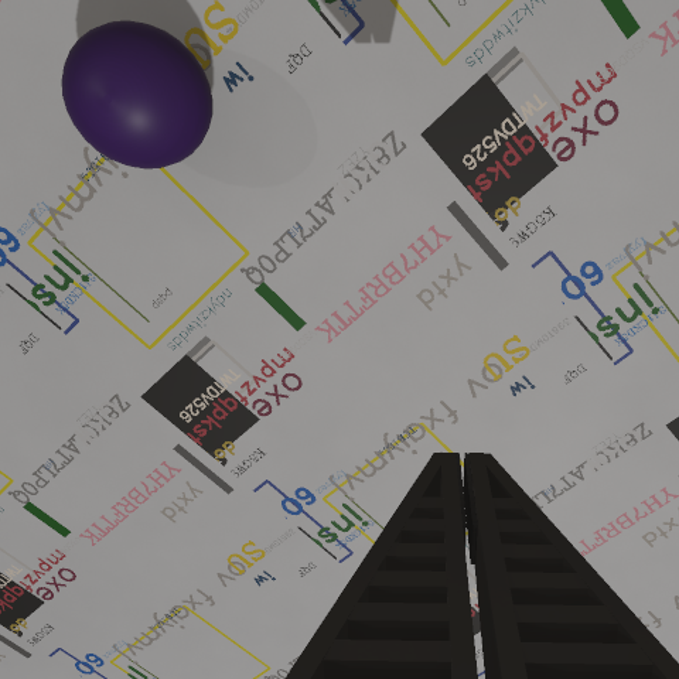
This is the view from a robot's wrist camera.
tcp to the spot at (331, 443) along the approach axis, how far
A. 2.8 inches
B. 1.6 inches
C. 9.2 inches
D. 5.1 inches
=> D
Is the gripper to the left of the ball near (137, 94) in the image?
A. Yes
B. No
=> B
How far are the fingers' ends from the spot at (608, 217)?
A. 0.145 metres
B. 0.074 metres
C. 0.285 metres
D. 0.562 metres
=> A
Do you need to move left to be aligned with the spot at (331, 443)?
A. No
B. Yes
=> B
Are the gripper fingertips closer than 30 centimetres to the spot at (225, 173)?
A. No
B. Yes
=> B
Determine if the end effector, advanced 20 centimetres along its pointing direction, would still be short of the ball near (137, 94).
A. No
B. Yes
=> A
